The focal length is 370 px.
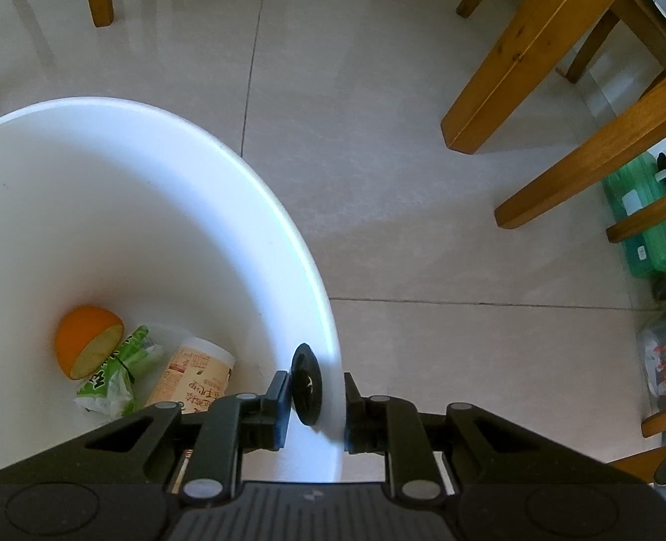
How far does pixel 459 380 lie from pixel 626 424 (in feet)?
1.520

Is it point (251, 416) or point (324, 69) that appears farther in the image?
point (324, 69)

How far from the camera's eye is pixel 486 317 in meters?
0.482

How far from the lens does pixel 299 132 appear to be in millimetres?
481

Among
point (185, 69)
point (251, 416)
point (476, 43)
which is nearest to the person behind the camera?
point (251, 416)

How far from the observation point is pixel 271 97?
1.590ft

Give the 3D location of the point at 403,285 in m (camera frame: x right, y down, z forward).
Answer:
(0.089, 0.018, 0.459)

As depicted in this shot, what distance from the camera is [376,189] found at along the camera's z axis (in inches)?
19.28

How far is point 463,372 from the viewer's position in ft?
1.467

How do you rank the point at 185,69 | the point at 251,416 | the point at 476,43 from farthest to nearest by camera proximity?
1. the point at 476,43
2. the point at 185,69
3. the point at 251,416

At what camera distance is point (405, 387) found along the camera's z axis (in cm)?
41.8

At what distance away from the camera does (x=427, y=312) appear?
0.458 metres

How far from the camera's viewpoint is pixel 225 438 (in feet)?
0.227

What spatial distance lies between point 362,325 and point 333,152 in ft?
0.773

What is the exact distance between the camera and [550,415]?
0.470m

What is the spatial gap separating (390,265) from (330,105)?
0.253 metres

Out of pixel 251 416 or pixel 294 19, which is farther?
pixel 294 19

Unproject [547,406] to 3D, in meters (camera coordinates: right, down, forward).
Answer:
(0.333, 0.202, 0.473)

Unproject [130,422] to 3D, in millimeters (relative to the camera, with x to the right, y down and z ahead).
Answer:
(-46, 33, 69)

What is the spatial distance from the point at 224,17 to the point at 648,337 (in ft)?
3.527

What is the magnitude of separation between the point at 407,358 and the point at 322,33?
552mm

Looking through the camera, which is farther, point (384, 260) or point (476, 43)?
point (476, 43)

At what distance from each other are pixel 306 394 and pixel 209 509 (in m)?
0.066
